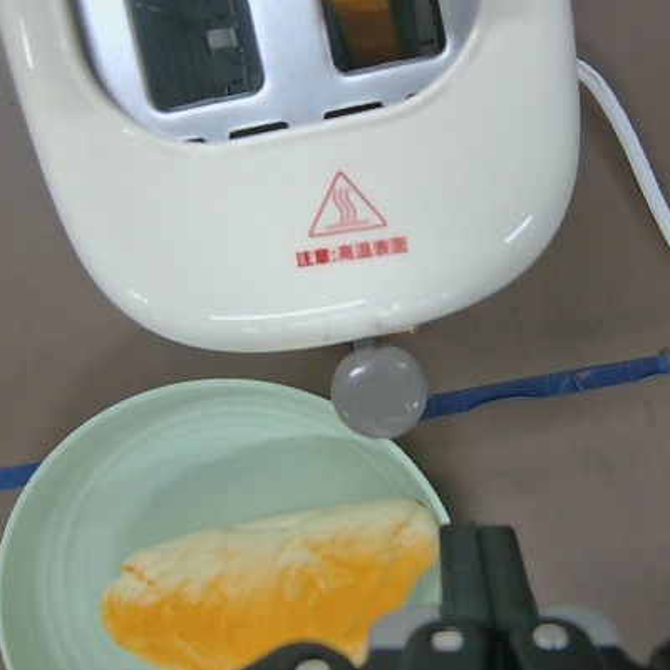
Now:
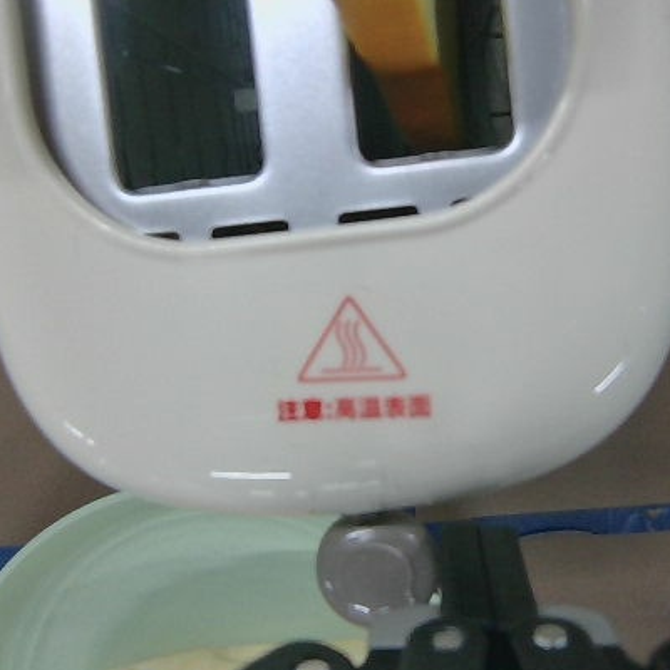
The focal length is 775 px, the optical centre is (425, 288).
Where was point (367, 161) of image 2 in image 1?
[341, 72]
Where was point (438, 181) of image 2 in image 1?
[394, 82]
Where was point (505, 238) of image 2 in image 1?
[447, 119]
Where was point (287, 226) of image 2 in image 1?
[287, 125]
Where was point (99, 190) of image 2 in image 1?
[140, 112]
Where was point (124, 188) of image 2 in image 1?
[158, 109]
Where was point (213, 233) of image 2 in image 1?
[231, 136]
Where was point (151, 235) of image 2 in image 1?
[186, 141]
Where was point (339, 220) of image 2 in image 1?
[325, 117]
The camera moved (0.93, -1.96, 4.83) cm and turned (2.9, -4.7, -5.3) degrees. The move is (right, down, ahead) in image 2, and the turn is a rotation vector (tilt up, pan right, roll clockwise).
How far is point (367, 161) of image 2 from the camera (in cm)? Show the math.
In image 1: (341, 72)
Lens distortion: small
Corrected for the turn = (341, 72) rotated by (-2.9, 4.7, 5.3) degrees = (424, 111)
Parallax in x = 424 - 367 = 57 px
Pixels from centre = 424 - 425 = -1 px
Depth = (focal length * move right - pixels from centre * move ahead) / parallax = (775 * 0.93 - (-1) * 4.83) / 57 = (720.75 - (-4.83)) / 57 = 725.58 / 57 = 12.7 cm
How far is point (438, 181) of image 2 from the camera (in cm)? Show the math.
In image 1: (394, 82)
Lens distortion: small
Corrected for the turn = (394, 82) rotated by (-2.9, 4.7, 5.3) degrees = (475, 124)
Parallax in y = 124 - 181 = -57 px
Pixels from centre = 124 - 288 = -164 px
Depth = (focal length * move down - pixels from centre * move ahead) / parallax = (775 * (-1.96) - (-164) * 4.83) / (-57) = (-1519 - (-792.12)) / (-57) = -726.88 / (-57) = 12.8 cm
